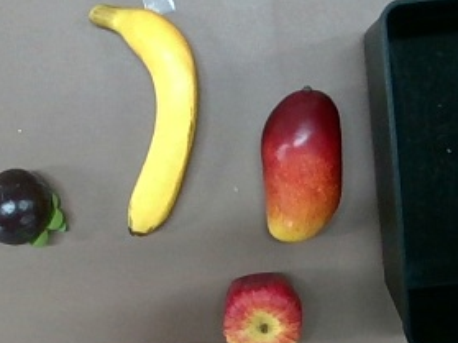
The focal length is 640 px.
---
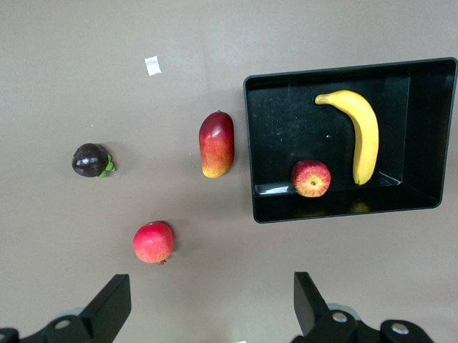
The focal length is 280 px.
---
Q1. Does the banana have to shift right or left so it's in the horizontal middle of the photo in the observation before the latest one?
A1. right

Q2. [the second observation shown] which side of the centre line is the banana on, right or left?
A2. right

